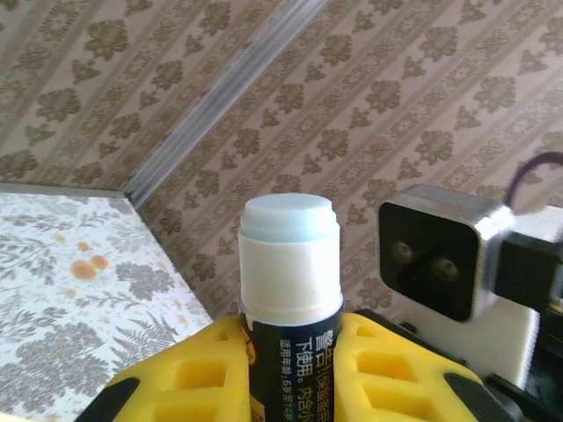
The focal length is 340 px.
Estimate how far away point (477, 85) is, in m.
0.622
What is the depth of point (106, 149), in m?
0.693
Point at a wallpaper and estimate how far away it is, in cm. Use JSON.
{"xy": [393, 94], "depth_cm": 66.9}
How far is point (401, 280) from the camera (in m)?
0.144
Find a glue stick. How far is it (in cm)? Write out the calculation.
Position in the image: (290, 230)
Opposite edges: (240, 309), (341, 306)
Size in the image = sqrt((341 - 240)**2 + (309 - 306)**2) = 101 px
Actual size ~ 2.3 cm
Depth = focal length * actual size / size in the image = 340 * 2.3 / 101 = 7.7 cm
